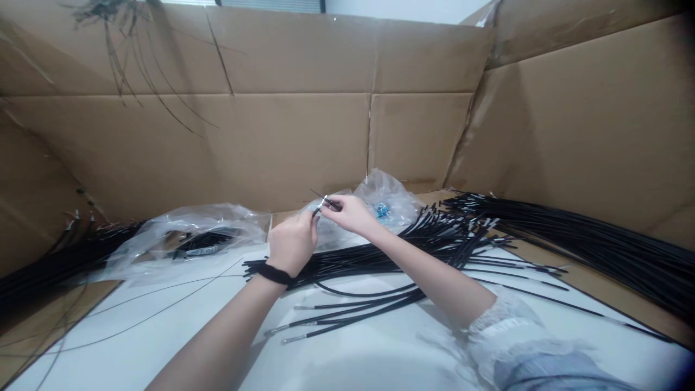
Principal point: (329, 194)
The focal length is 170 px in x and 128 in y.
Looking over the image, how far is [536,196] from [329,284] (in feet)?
2.103

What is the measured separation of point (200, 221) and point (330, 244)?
0.288 m

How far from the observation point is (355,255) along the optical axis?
0.350 metres

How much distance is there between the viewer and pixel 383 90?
0.472 meters

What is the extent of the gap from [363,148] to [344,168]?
0.342 feet

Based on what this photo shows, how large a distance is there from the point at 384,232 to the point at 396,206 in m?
0.301

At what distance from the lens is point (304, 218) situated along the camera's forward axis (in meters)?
0.253

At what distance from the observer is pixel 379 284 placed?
31.5 centimetres

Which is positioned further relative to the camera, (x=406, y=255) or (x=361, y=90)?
(x=361, y=90)

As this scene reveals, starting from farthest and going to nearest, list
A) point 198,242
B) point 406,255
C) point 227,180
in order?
point 227,180 → point 198,242 → point 406,255

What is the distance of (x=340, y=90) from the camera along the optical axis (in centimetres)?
45.7

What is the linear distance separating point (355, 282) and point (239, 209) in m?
0.361

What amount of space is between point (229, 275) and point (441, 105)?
2.740 ft

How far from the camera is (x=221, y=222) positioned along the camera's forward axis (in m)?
0.364

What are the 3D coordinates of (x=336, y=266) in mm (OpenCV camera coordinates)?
(14, 186, 336)

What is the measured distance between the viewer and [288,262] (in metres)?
0.225

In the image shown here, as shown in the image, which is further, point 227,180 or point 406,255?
point 227,180

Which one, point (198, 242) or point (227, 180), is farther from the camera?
point (227, 180)

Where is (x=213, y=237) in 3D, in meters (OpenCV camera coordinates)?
(-0.314, 0.153, 0.464)

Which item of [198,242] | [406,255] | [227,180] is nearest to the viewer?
[406,255]

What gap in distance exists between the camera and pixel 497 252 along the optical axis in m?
0.380

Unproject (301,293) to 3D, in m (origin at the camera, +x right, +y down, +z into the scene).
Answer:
(-0.050, 0.234, 0.306)

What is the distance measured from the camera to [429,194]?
0.699 m
